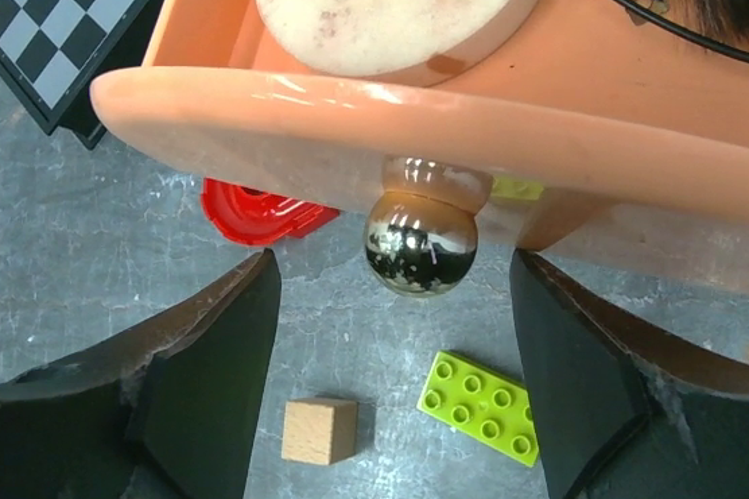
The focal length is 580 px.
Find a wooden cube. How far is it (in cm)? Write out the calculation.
Location: (321, 418)
Endpoints: (283, 429), (354, 433)
Apparent size = sqrt((354 - 283)^2 + (433 - 429)^2) = 71 px
Real size: about 3.8 cm
Distance from the camera = focal length * real size / apparent size = 580 * 3.8 / 71 = 31.0 cm
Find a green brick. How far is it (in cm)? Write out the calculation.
Location: (472, 397)
Endpoints: (471, 436), (502, 376)
Apparent size = sqrt((502 - 471)^2 + (436 - 376)^2) = 68 px
Real size: about 3.3 cm
Distance from the camera = focal length * real size / apparent size = 580 * 3.3 / 68 = 28.1 cm
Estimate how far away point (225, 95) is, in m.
0.087
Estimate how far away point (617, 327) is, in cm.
9.4
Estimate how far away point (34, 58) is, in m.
0.455
